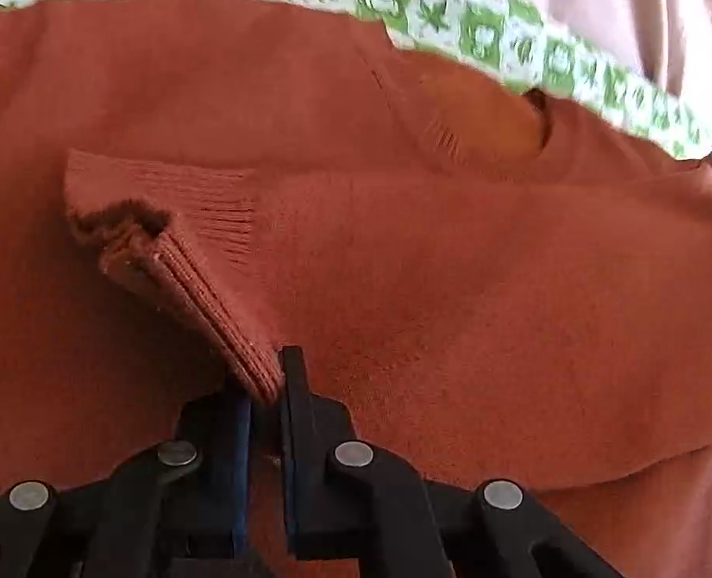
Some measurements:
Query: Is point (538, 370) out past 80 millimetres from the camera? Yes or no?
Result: Yes.
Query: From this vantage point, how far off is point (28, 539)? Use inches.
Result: 2.0 inches, roughly.
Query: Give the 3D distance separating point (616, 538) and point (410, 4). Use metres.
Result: 0.318 metres
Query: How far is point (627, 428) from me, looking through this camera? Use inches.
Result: Looks like 7.1 inches.
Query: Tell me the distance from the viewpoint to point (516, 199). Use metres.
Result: 0.226 metres.
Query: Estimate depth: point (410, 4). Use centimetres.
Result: Around 28.3 centimetres.
